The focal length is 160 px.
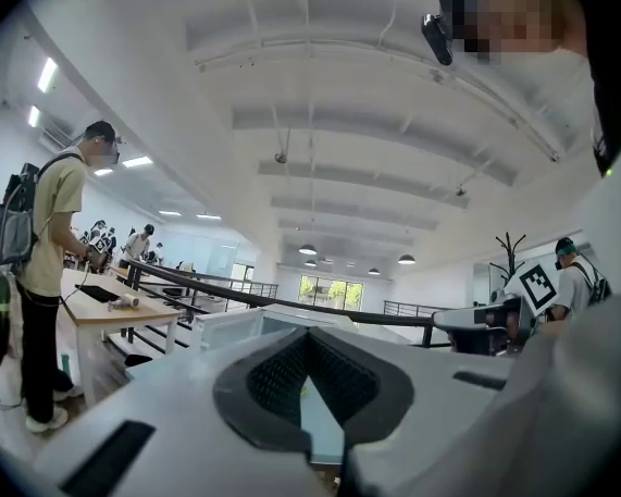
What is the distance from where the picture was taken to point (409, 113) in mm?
1868

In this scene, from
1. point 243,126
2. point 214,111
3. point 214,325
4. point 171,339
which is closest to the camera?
point 214,325

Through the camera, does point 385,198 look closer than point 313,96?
No

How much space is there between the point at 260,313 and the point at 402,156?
3.684 metres

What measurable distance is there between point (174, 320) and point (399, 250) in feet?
23.287

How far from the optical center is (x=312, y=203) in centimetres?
483.1

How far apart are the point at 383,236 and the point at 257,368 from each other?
21.159ft

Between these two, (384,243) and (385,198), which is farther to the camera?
(384,243)

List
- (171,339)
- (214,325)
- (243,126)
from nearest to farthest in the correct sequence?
1. (214,325)
2. (171,339)
3. (243,126)

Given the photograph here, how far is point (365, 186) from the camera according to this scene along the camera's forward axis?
380.5 cm

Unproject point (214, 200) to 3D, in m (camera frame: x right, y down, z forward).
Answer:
(-1.668, -0.841, 2.560)

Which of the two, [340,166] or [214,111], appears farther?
[340,166]

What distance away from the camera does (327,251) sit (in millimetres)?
6827

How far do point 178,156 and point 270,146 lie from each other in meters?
1.923

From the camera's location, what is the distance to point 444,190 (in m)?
3.488

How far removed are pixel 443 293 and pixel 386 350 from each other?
6280 mm

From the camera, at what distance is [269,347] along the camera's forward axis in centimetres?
7.6

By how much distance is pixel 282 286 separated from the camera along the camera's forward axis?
661.1 centimetres

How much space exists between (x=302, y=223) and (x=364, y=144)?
3.581 metres

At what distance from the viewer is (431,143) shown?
222.3 centimetres

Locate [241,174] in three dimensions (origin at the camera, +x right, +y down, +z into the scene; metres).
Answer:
(-1.457, -1.590, 3.180)

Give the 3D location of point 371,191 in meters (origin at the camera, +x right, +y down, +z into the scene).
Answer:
(1.606, -1.486, 4.078)

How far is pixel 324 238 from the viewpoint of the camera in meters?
6.583
